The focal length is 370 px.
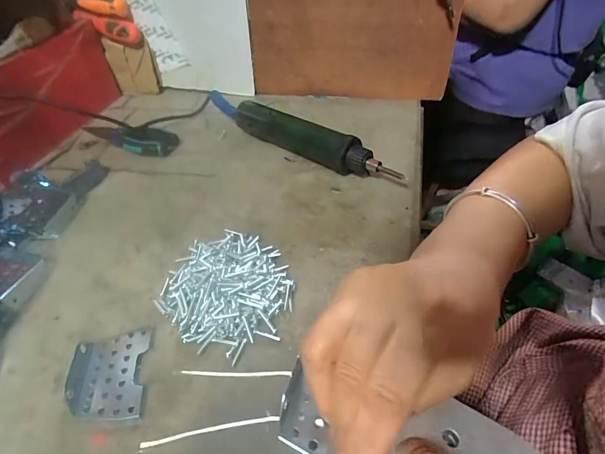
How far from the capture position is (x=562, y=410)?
0.307 metres

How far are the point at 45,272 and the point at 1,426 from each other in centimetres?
13.8

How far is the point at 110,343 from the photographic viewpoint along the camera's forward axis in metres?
0.284

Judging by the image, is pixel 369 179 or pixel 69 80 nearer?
pixel 369 179

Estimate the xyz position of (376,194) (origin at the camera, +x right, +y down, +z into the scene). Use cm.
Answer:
(8.1, -3.5, 40.8)

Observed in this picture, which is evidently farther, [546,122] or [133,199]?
[546,122]

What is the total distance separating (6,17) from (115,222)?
0.465 meters

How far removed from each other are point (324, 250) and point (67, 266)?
247mm

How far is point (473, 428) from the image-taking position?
195 millimetres

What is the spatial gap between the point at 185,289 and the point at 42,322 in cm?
12.5

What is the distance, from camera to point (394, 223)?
1.222 feet

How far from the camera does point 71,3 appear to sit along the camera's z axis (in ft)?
1.773

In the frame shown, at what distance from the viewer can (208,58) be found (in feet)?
1.936

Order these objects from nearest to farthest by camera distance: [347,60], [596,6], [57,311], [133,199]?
[57,311] → [133,199] → [347,60] → [596,6]

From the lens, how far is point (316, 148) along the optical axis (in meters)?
0.441

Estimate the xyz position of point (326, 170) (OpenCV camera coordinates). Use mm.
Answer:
(28, -66, 443)

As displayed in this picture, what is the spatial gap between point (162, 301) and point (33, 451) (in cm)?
12.8

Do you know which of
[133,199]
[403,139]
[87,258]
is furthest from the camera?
[403,139]

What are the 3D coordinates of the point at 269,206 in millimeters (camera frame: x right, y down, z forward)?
(-37, -22, 410)

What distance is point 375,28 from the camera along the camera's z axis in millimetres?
501

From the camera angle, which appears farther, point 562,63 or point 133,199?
point 562,63

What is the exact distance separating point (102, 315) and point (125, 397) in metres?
0.087

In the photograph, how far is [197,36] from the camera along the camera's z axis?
1.856 feet
